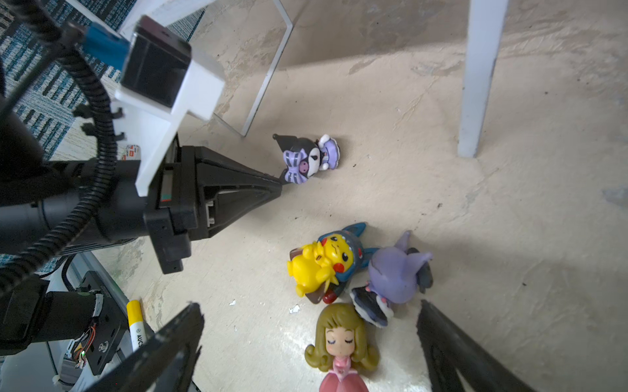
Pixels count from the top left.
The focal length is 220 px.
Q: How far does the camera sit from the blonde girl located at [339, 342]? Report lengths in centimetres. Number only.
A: 14.7
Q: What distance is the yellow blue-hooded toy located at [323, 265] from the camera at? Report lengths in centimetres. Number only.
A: 16.2
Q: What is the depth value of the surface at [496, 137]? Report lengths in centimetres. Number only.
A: 17.1
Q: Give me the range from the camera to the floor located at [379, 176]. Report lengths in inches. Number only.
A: 8.1
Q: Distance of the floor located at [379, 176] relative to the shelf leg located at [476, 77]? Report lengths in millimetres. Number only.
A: 106
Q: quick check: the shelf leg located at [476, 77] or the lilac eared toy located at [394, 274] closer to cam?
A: shelf leg
